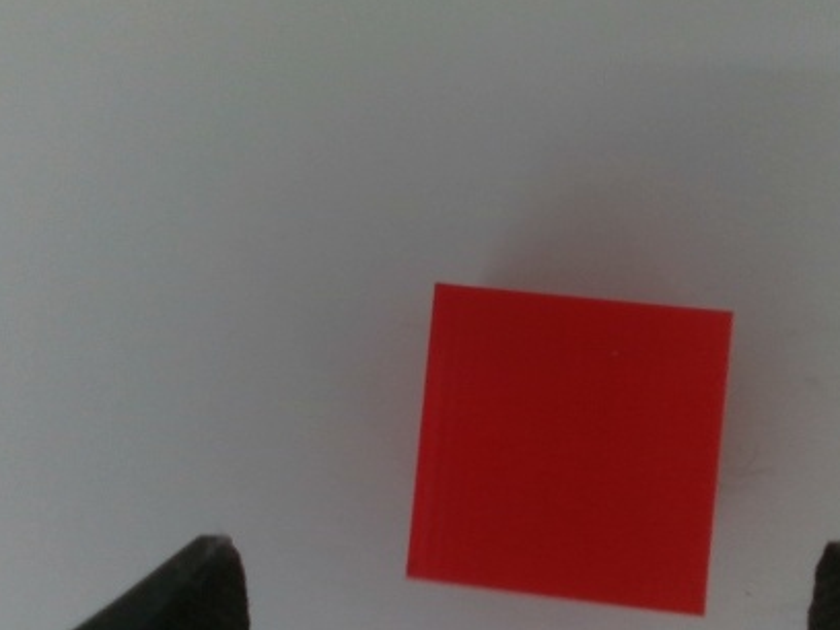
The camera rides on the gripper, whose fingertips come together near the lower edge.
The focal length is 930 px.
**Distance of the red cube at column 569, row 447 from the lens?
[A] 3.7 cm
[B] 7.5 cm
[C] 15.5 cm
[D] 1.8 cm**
[C]

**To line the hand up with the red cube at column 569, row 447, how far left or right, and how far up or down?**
0.9 cm right / 0.3 cm up

